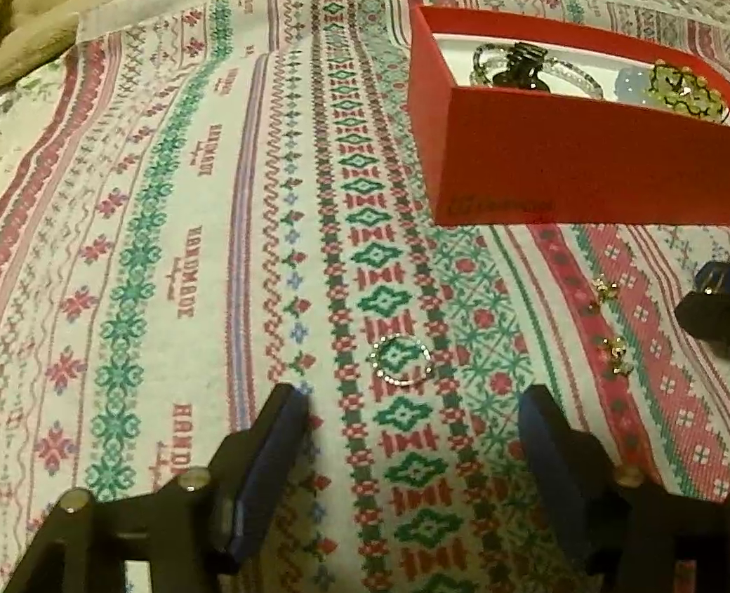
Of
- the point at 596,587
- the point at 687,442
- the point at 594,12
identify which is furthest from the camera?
the point at 594,12

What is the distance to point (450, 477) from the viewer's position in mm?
105

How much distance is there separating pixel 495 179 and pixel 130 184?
0.533 ft

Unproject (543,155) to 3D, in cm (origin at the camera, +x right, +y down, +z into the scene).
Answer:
(6.0, -4.8, 13.2)

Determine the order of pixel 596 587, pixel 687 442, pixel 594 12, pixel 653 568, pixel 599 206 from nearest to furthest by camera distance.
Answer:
pixel 653 568, pixel 596 587, pixel 687 442, pixel 599 206, pixel 594 12

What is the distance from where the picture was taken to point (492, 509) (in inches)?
3.88

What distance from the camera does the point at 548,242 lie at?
154 millimetres

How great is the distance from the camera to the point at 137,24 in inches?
10.84

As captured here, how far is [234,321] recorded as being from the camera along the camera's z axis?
0.135m

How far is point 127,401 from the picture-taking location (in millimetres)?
120

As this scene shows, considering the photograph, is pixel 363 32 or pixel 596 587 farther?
pixel 363 32

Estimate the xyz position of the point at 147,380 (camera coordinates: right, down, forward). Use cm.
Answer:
(-7.0, 2.7, 12.4)

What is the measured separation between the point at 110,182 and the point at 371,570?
20.1 cm

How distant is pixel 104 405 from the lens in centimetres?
11.8

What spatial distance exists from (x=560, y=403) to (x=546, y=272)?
0.164ft

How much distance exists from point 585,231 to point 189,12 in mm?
336

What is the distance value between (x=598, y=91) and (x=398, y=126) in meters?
0.097

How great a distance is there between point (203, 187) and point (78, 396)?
0.099 meters

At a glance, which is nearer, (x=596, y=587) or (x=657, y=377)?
(x=596, y=587)

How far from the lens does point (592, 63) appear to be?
176 mm

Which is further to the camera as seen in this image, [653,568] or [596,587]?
[596,587]

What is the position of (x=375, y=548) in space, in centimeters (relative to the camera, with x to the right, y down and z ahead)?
(0.1, 6.3, 9.5)

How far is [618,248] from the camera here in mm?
152
